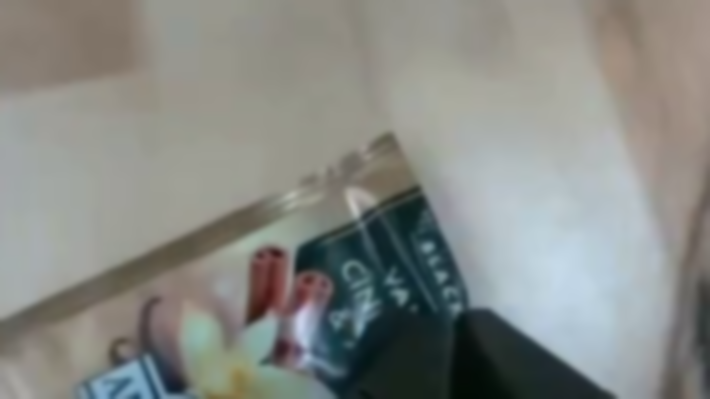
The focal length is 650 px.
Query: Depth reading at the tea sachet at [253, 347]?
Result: 4.2 in from the camera.
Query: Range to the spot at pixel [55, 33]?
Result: 5.2 in from the camera.
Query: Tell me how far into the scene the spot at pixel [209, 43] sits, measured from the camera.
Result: It's 5.1 in away.
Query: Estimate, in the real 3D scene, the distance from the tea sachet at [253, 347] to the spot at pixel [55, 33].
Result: I get 3.0 in.
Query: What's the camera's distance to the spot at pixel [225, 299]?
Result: I'd say 4.3 in.
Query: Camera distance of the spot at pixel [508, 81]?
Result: Roughly 5.0 in.
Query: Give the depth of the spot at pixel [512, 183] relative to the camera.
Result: Close to 4.8 in.
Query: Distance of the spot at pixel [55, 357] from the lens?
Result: 4.4 in from the camera.
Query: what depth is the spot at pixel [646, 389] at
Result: Its depth is about 4.3 in.
